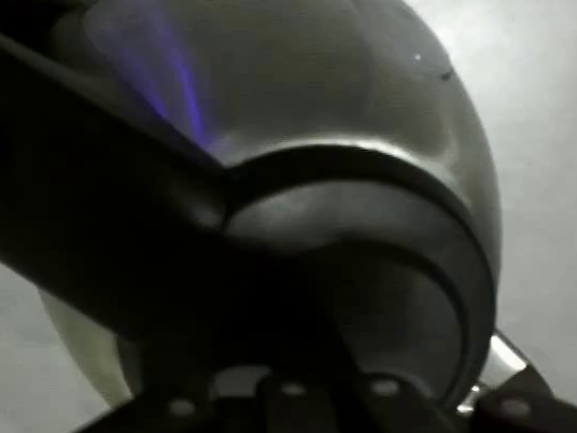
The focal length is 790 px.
Operator: Using depth, how far is the spot at pixel x=47, y=248 from the spot at pixel x=229, y=96 in inches?
Robot: 1.9
Operator: How far back from the lens is the spot at pixel x=181, y=351 in inches?
Robot: 6.0
Operator: If I'm looking through this camera, how far away is the spot at pixel x=365, y=154 in inches?
Robot: 6.2
Operator: Where along the depth axis is the spot at pixel x=289, y=405, counting from the camera in inches?
Robot: 4.8
Operator: is the spot at pixel x=422, y=89 more distant from the lens than the spot at pixel x=47, y=248
Robot: Yes.
Operator: Estimate the real-world distance between the spot at pixel x=365, y=154 and the spot at pixel x=181, y=351. Use inches.
Robot: 2.0
Operator: Let me know the depth of the spot at pixel x=229, y=96. Use inches.
Robot: 6.4
